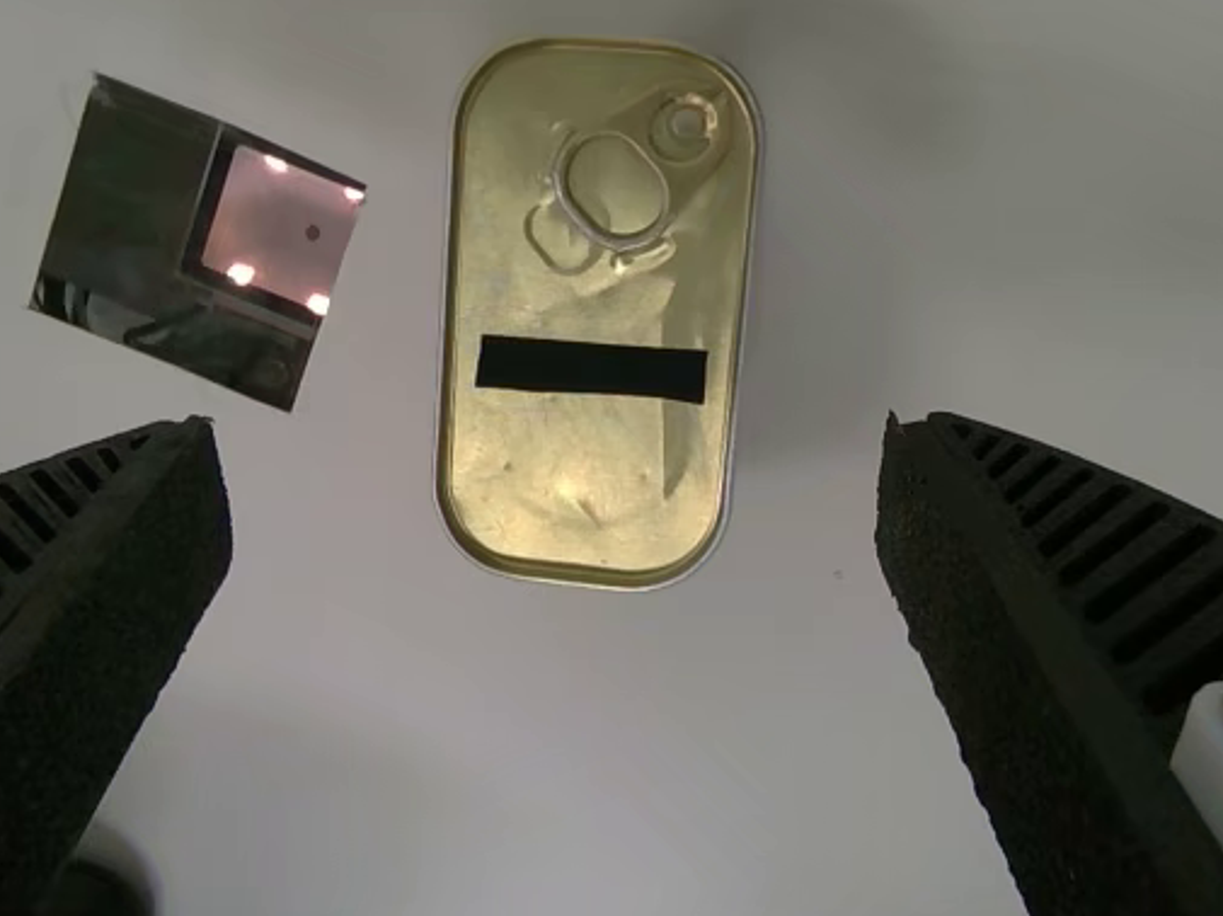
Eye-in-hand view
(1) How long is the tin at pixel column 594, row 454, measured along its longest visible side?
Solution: 0.099 metres
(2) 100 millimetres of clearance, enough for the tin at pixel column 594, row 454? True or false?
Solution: true
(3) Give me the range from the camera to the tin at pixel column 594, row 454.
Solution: 0.179 metres
